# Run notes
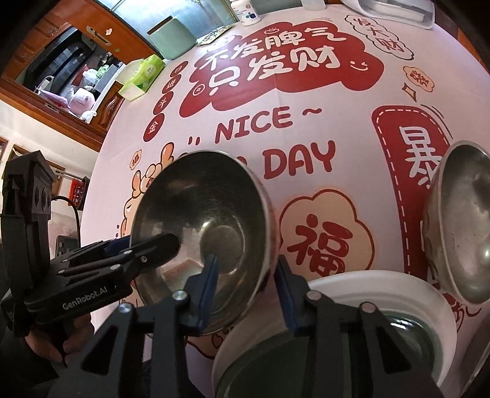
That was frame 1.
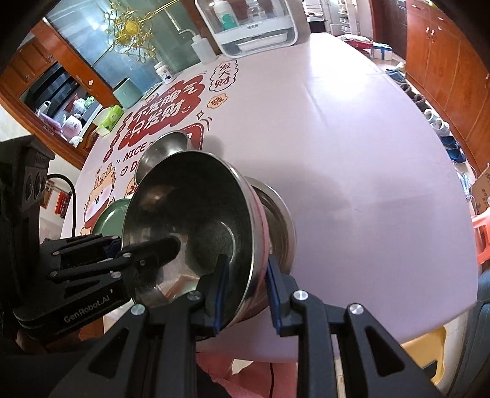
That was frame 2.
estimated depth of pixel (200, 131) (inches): 13.3
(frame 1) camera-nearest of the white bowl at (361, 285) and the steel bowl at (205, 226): white bowl
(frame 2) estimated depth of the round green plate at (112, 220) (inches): 11.1
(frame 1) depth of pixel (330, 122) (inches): 6.2
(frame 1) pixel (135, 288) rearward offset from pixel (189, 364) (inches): 2.3
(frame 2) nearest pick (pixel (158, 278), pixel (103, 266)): pixel (103, 266)
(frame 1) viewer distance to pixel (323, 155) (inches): 6.1
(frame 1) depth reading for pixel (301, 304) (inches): 2.9
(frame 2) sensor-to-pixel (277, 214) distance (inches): 6.5
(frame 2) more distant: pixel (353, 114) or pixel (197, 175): pixel (353, 114)
